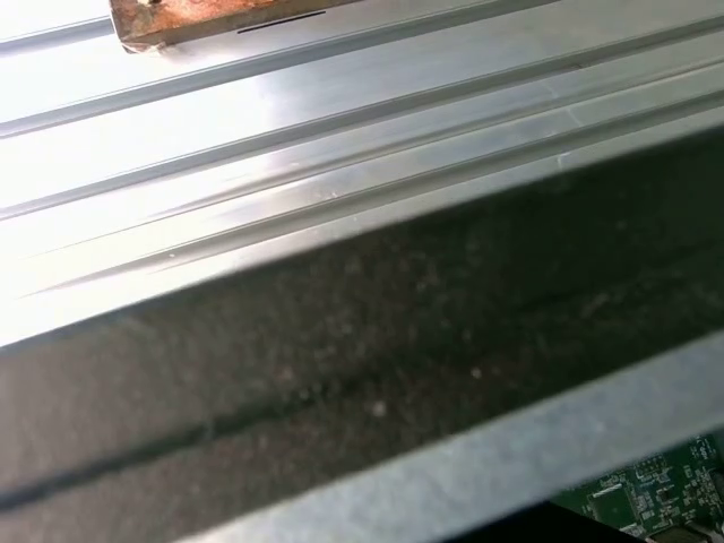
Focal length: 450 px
The scene depth at the spot at column 286, row 53 is 215 mm.
The image puts the spot at column 332, row 173 at a depth of 209 mm.
A straight line from the spot at column 584, row 104 to the spot at column 332, row 173 would be 133 mm long.
The spot at column 522, row 86 sits 223 mm from the camera.
The camera is separated from the spot at column 584, row 104 by 223 mm.
